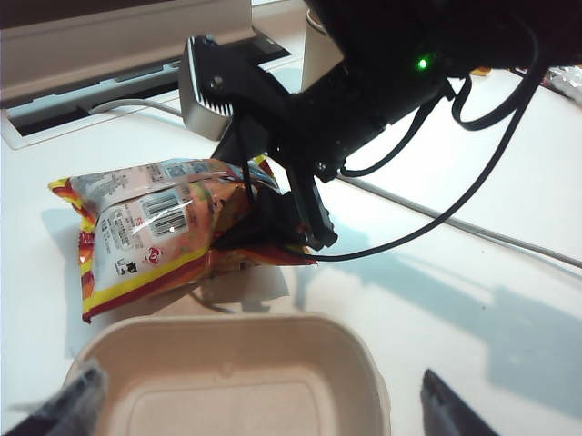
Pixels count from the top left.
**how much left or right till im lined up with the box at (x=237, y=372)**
Left by 3.6 centimeters

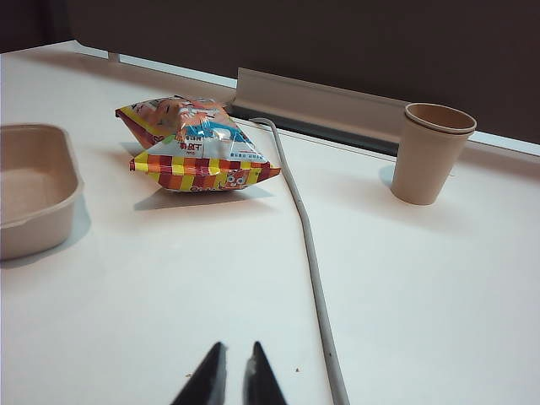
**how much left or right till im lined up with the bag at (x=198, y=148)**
Left by 7.0 centimeters

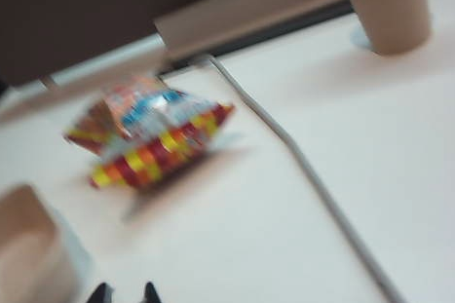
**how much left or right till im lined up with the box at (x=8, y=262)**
Left by 16.3 centimeters

